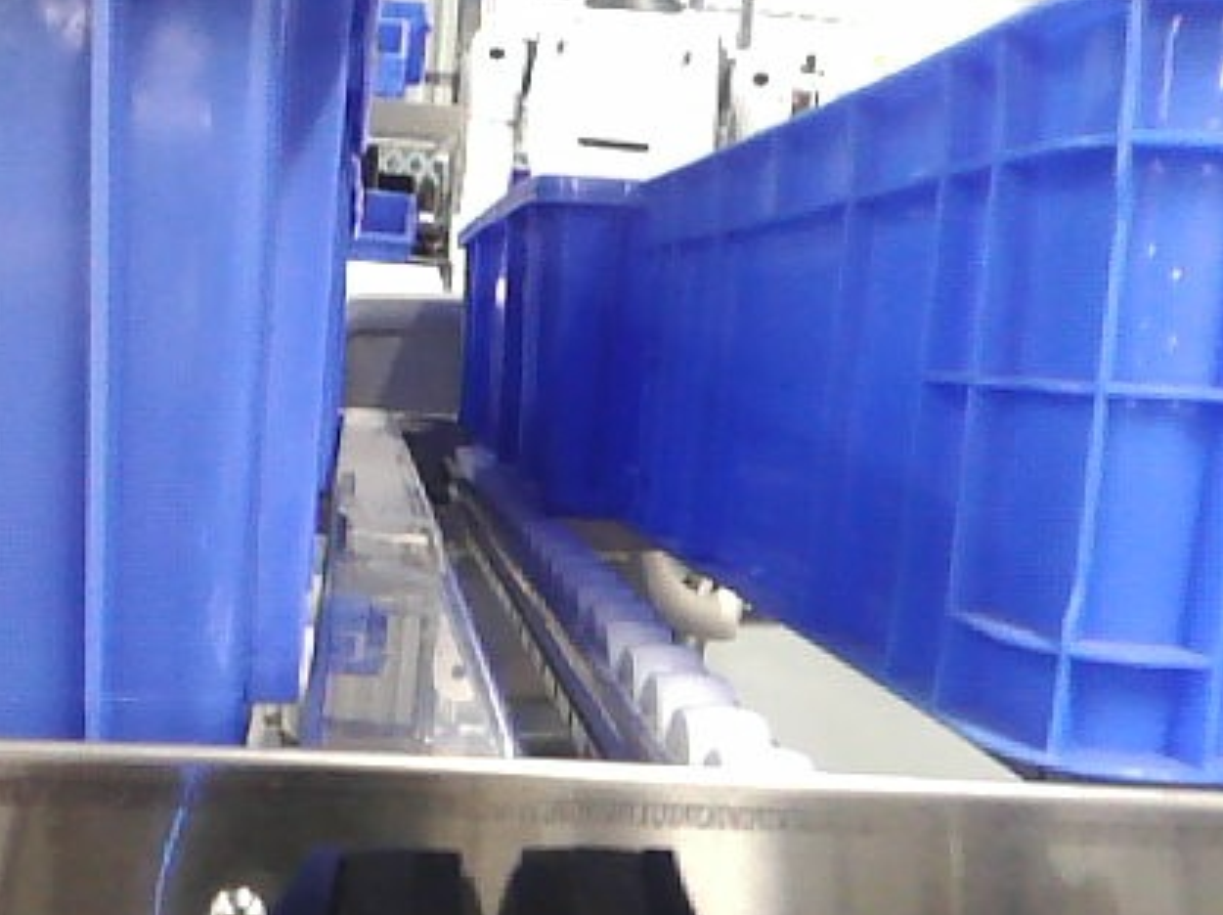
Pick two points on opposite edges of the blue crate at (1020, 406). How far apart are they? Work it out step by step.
True size ≈ 15.9 cm
Endpoints: (1020, 16), (1020, 758)
Size in pixels = 758 − 16 = 742 px
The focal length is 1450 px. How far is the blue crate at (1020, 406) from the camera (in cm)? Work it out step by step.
Depth = focal length × true size / size in pixels = 1450 × 15.9 / 742 = 31.1 cm
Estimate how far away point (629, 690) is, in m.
0.42
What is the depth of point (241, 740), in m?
0.26
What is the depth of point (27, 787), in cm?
22.1
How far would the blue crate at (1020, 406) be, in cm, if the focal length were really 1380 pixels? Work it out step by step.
Depth = focal length × true size / size in pixels = 1380 × 15.9 / 742 = 29.6 cm
